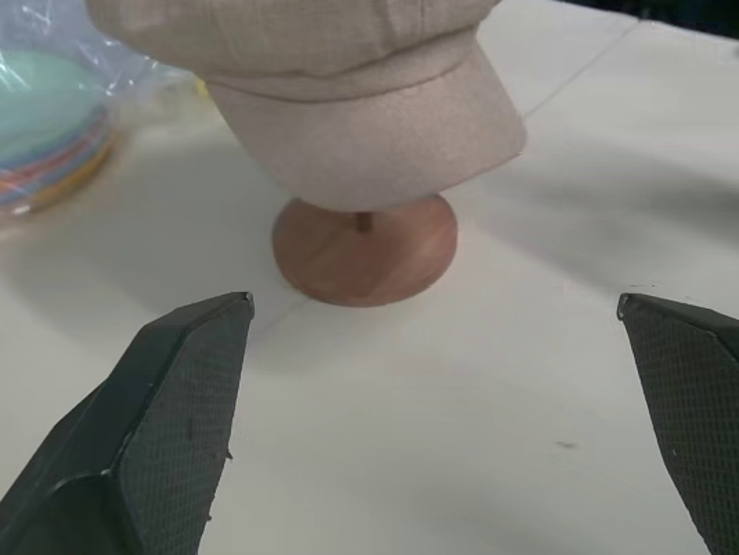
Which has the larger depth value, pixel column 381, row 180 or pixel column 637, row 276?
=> pixel column 637, row 276
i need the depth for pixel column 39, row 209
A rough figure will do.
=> 19 inches
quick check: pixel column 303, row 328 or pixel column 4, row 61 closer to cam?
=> pixel column 303, row 328
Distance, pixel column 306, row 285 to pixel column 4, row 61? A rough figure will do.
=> 16 inches
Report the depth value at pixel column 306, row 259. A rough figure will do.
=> 15 inches
